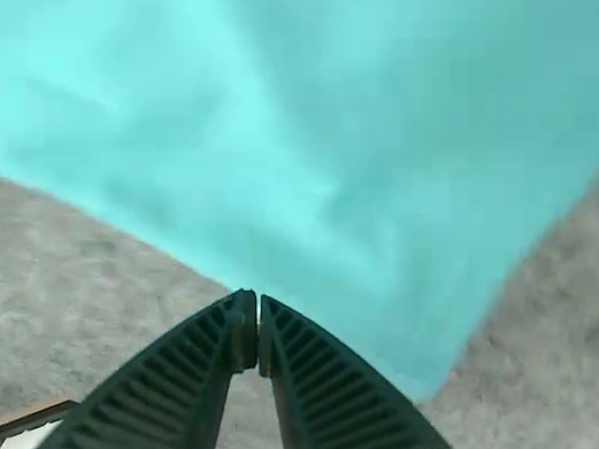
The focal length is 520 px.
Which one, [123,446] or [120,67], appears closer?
[123,446]

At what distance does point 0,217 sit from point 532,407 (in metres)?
0.242

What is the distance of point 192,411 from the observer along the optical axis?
3.56 inches

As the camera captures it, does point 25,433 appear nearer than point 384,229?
No

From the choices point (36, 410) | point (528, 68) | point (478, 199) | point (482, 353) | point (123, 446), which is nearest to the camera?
point (123, 446)

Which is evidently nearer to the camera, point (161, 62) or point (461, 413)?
point (161, 62)

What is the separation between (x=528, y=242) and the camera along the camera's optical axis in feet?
0.637

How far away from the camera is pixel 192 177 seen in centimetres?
18.8

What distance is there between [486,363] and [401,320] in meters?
0.045

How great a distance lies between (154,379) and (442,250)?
0.432ft

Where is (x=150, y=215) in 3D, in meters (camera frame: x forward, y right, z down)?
(0.198, -0.057, -0.004)

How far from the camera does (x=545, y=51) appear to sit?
6.25 inches

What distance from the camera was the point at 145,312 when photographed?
0.223m

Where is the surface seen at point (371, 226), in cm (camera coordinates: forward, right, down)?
(19.5, 2.7, 0.1)

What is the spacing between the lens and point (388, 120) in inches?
6.81

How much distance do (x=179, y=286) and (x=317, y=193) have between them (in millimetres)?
72

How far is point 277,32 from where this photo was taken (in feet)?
0.528

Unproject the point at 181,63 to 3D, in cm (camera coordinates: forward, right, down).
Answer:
(16.8, -3.8, -5.2)

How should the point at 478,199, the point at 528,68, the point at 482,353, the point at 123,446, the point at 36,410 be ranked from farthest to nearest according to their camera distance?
the point at 36,410 → the point at 482,353 → the point at 478,199 → the point at 528,68 → the point at 123,446

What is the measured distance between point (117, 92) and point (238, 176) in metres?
0.049

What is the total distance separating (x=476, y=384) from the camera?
0.234m

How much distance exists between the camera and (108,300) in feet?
0.722

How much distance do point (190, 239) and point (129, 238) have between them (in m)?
0.024
